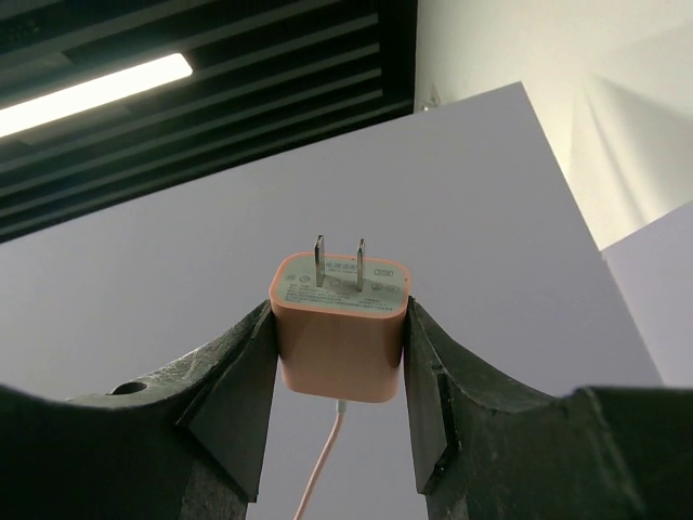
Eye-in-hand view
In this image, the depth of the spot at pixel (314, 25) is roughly two hundred thirty-four centimetres.
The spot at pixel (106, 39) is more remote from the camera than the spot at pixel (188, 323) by one hundred thirty-seven centimetres.
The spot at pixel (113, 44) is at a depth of two hundred seven centimetres.
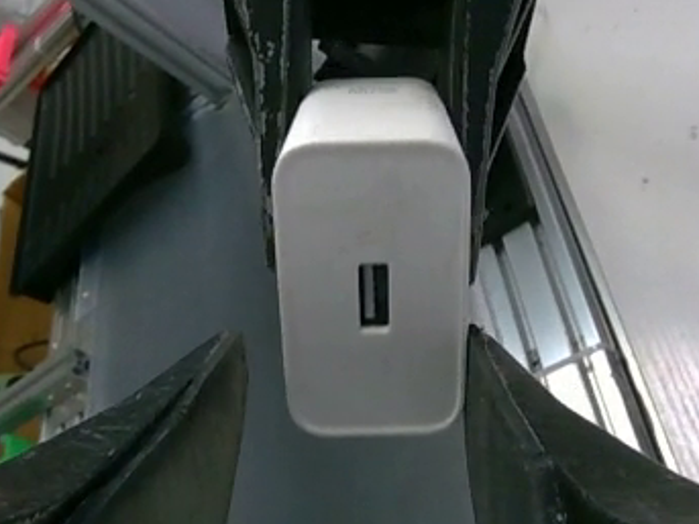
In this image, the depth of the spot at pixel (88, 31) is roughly one hundred nine centimetres.
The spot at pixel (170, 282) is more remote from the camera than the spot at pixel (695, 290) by thirty-six centimetres.
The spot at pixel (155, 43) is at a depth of seventy-four centimetres.
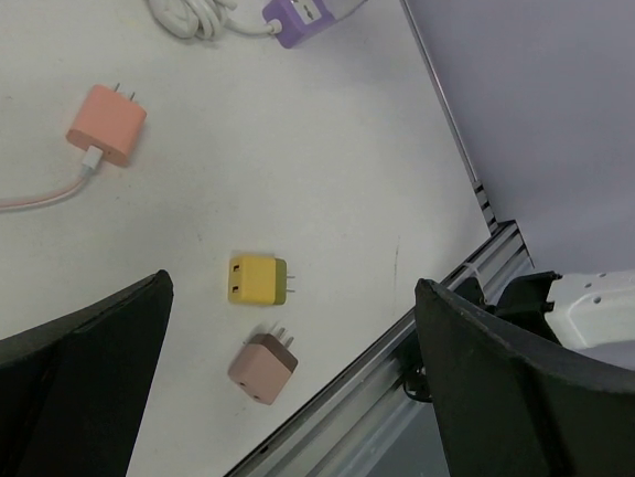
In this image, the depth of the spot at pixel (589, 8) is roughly fifty-six centimetres.
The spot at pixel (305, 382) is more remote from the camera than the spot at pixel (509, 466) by thirty-three centimetres.
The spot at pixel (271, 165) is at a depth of forty-three centimetres.
